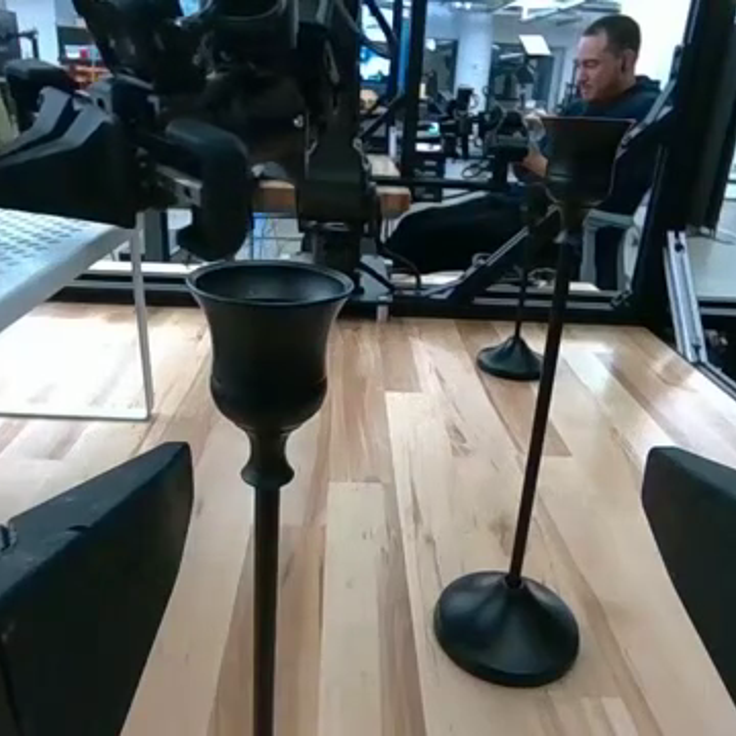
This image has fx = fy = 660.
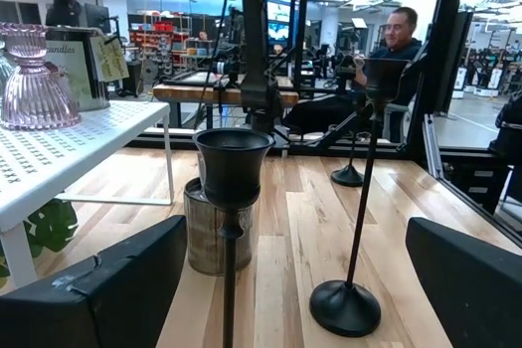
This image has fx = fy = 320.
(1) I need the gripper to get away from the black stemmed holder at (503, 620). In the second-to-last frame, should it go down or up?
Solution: up
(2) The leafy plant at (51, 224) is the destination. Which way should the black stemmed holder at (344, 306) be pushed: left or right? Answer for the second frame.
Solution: left
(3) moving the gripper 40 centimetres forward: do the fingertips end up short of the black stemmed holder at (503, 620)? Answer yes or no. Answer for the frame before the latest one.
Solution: no
